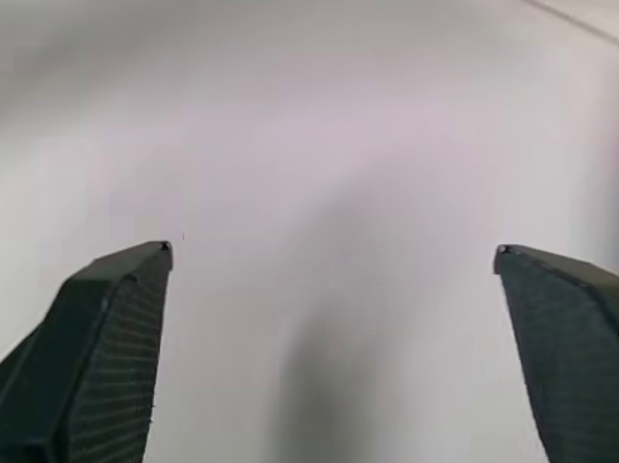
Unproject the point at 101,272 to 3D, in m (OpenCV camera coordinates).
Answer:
(-0.027, 0.005, 0.077)

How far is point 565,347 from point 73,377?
0.198 feet

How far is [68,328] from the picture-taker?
66 mm

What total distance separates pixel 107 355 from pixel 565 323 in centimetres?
5.8

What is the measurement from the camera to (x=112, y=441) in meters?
0.07

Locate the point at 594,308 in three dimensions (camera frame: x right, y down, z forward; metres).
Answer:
(0.034, 0.009, 0.073)

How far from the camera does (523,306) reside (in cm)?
9.4

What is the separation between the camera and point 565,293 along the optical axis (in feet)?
0.26

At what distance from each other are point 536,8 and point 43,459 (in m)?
0.21

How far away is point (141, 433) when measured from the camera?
0.08 m

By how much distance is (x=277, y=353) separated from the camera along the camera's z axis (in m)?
0.11

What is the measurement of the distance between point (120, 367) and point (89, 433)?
11 millimetres

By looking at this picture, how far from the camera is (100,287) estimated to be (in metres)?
0.07

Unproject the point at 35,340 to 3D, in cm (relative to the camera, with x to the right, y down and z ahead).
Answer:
(-3.1, 1.2, 6.5)

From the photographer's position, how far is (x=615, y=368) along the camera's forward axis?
0.07 metres

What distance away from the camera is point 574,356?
3.04 inches
